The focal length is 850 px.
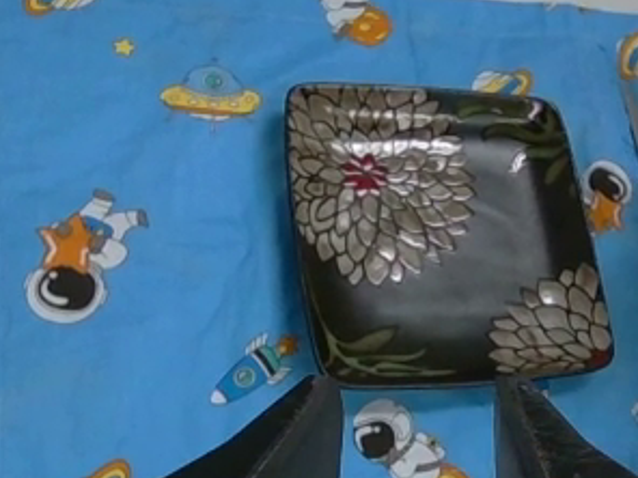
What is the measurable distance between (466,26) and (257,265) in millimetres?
241

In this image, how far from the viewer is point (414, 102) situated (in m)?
0.54

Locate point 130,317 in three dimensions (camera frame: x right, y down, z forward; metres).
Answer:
(-0.099, 0.043, 0.467)

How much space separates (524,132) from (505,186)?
41mm

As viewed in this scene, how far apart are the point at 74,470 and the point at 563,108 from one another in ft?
1.29

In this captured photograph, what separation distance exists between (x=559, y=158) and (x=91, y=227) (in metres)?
0.29

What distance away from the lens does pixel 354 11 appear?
0.58m

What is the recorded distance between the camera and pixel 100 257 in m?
0.47

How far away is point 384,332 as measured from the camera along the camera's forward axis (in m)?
0.48

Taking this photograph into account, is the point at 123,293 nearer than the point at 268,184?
Yes

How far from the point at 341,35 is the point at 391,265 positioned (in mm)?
167

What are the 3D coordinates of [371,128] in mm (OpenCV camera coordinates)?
(34, -68, 526)

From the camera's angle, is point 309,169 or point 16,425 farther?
point 309,169

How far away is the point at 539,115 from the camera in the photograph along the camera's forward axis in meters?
0.55

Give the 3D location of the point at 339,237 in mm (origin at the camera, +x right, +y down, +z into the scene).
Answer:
(13, 0, 499)

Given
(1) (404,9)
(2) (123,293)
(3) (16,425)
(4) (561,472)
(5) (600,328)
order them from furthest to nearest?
(1) (404,9), (5) (600,328), (2) (123,293), (3) (16,425), (4) (561,472)

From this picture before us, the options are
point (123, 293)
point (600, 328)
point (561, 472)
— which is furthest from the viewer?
point (600, 328)

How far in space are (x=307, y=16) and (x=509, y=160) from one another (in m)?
0.16

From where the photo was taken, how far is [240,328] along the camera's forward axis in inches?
18.79

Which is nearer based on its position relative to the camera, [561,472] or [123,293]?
[561,472]

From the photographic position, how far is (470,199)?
53.0 cm

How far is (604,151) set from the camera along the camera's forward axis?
582 mm

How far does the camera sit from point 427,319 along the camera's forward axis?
1.608 feet
